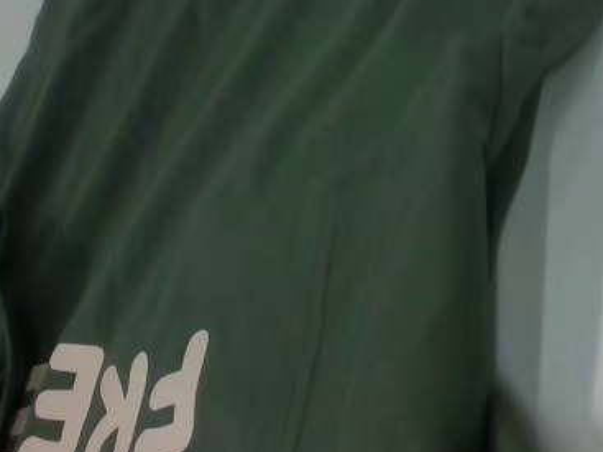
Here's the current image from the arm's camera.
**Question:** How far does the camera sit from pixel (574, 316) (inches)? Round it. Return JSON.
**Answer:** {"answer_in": 10}

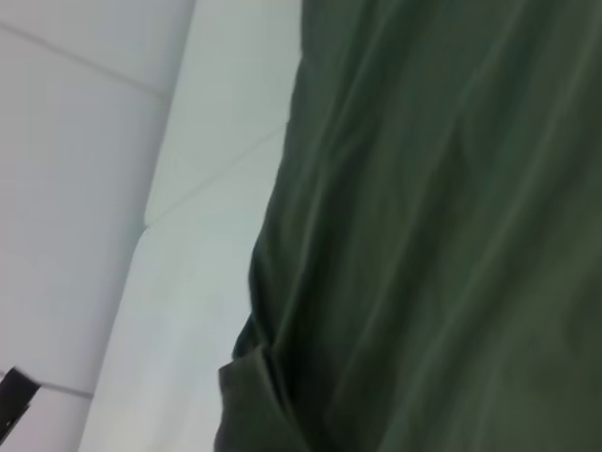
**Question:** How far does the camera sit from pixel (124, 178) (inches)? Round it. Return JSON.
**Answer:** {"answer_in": 41}

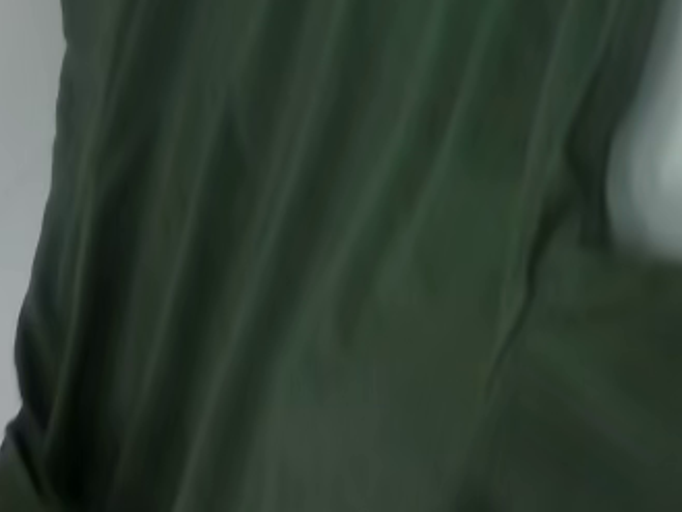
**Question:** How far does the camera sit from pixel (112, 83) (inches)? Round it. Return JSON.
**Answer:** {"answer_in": 26}

